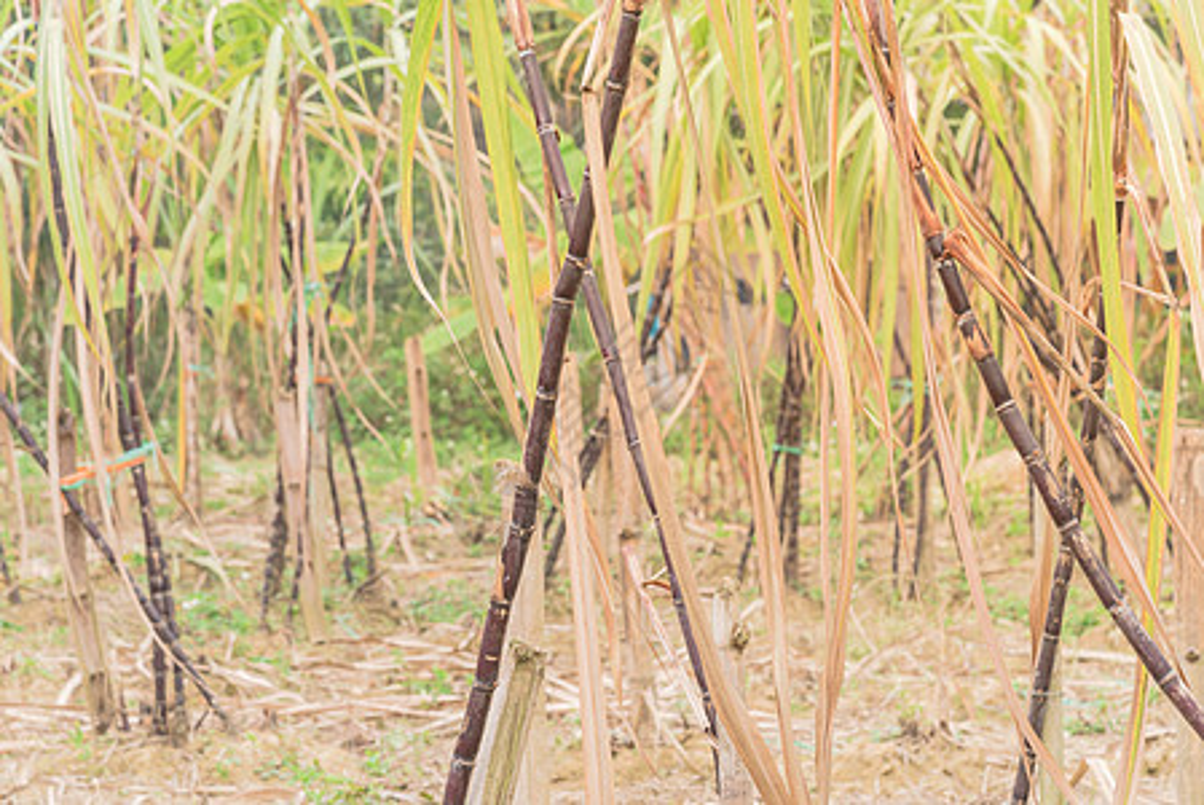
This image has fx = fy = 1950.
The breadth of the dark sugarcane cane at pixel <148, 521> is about 0.03 m.
